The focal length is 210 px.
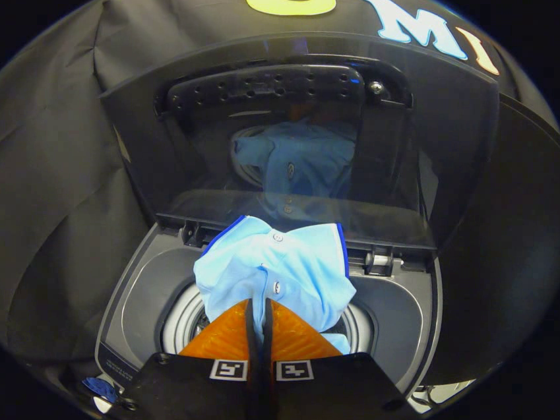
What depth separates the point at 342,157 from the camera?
0.532 ft

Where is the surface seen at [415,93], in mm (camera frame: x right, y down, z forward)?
(96, -92, 101)

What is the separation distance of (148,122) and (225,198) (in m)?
0.124

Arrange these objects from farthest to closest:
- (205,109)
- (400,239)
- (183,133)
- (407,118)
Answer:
(400,239)
(183,133)
(205,109)
(407,118)

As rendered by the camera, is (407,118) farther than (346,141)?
No

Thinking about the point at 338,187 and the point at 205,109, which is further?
the point at 338,187

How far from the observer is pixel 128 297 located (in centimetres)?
18.6

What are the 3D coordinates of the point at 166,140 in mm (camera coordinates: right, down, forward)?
(-107, -78, 172)

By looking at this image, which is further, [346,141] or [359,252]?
[359,252]

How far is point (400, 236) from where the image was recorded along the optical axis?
20.2 cm

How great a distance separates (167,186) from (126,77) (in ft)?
0.508

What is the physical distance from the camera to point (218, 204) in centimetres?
23.5

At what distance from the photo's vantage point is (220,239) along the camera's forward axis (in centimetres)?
18.0

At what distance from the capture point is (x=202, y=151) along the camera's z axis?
0.181 m

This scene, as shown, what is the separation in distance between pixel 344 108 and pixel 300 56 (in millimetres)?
52

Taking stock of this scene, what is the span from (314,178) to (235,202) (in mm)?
93

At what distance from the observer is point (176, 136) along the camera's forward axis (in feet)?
0.551

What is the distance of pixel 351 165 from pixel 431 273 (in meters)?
0.180

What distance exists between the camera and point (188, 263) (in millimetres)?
261

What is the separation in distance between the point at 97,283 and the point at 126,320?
53.8cm

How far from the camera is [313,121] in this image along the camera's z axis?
0.142m

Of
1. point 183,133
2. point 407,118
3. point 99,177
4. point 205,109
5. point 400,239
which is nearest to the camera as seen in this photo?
point 407,118

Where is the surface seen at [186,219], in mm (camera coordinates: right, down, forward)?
(-120, 14, 257)
